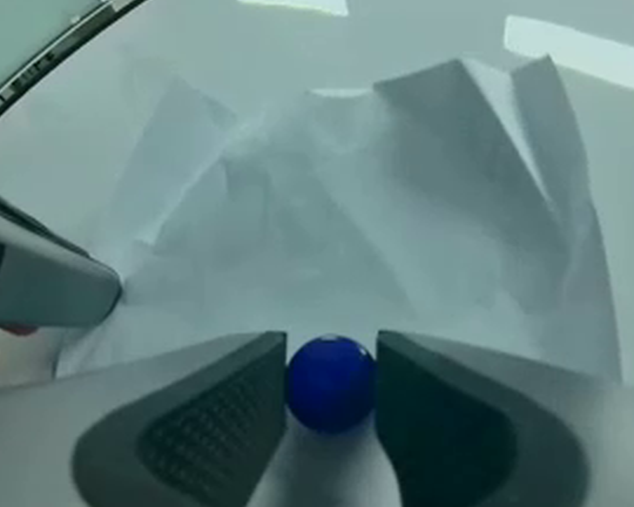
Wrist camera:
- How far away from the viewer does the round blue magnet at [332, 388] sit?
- approximately 120 mm
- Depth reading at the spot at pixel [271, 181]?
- approximately 144 mm
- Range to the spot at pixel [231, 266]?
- approximately 137 mm
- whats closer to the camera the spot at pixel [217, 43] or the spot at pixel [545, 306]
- the spot at pixel [545, 306]
